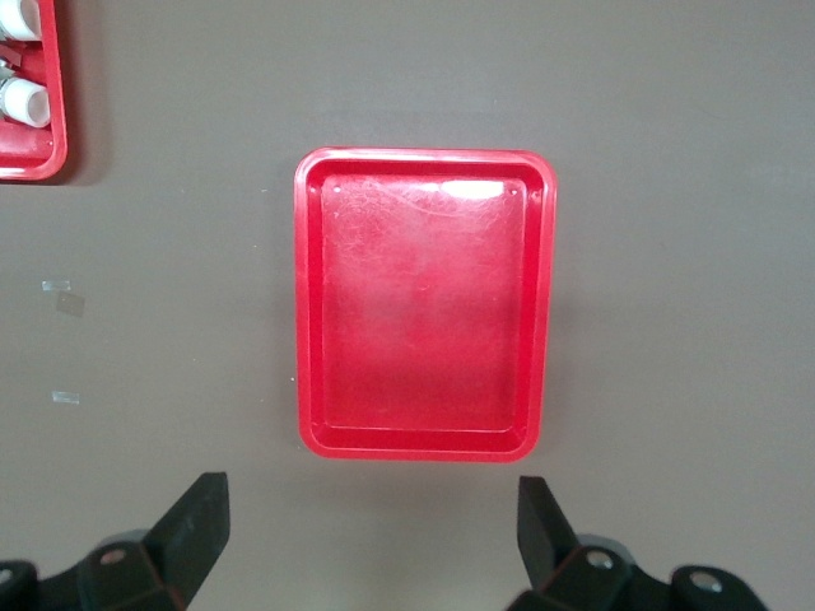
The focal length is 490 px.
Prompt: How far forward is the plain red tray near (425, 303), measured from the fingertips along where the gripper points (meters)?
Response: 0.383 m

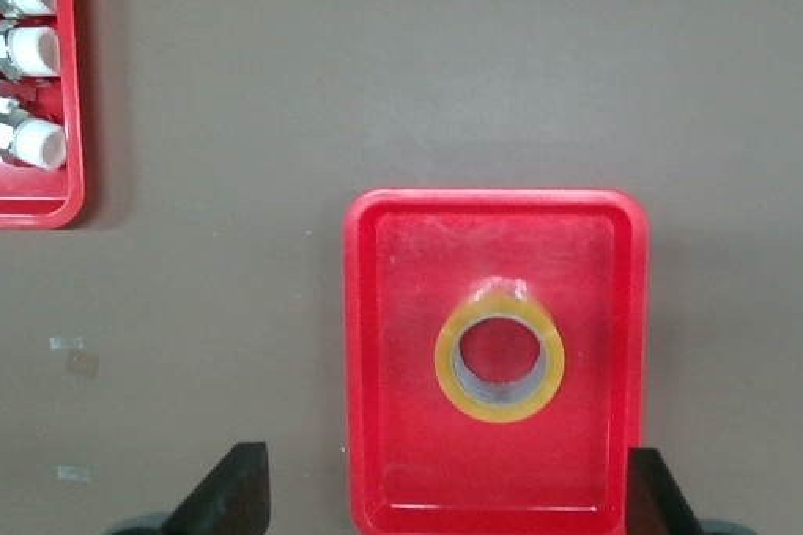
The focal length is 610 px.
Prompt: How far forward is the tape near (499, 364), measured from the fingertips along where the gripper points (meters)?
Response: 0.398 m

